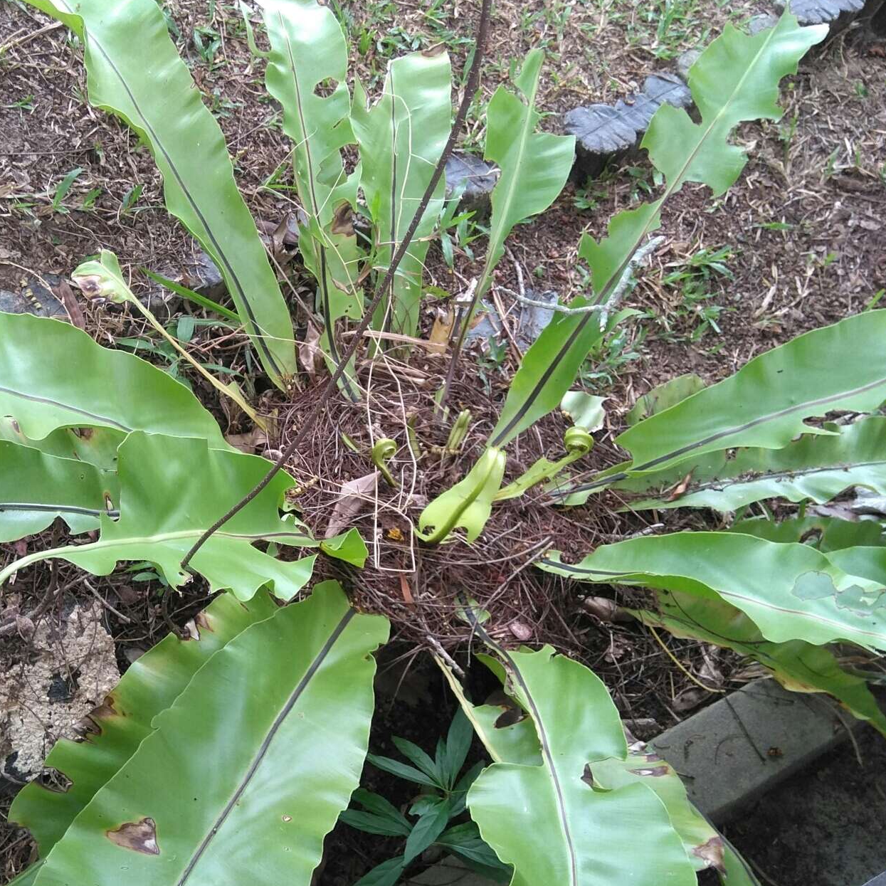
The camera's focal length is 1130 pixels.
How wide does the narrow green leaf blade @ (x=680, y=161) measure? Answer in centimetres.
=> 9.8 centimetres
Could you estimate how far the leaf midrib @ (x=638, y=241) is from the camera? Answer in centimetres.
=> 123.7 centimetres
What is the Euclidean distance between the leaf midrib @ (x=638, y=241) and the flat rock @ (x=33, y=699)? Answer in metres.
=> 0.810 metres
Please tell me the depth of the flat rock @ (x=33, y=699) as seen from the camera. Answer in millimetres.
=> 1151 millimetres
